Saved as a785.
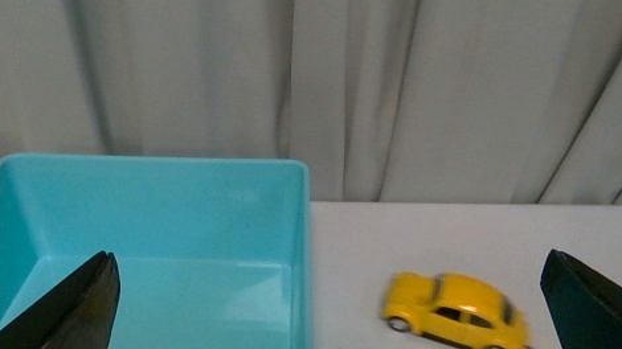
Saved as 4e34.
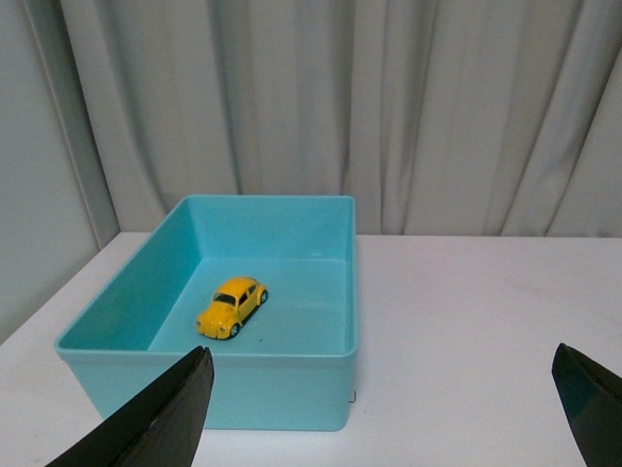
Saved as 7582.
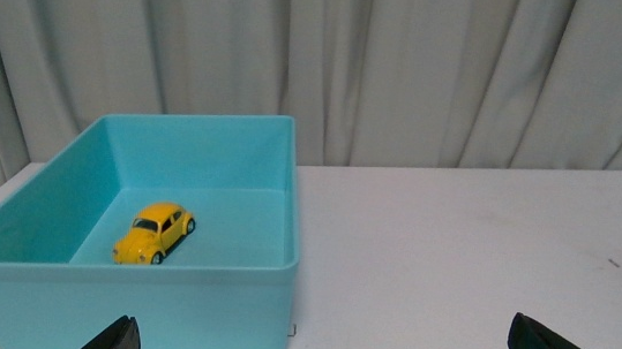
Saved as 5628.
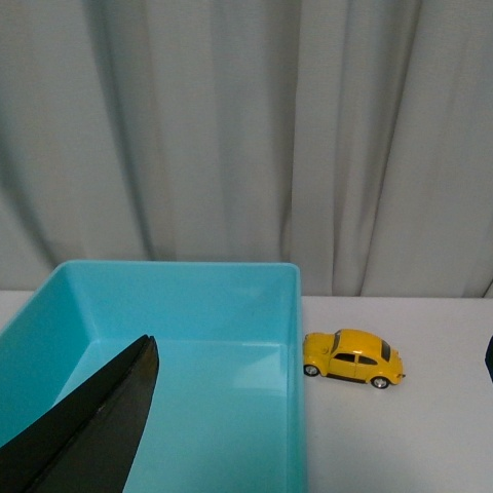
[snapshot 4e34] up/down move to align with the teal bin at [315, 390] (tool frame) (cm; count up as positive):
-18.6
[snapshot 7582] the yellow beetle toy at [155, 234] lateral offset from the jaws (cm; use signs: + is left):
12.6
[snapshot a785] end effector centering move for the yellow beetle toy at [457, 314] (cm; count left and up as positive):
[-12.6, -23.3]
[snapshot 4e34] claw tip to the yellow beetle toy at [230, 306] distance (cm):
37.8
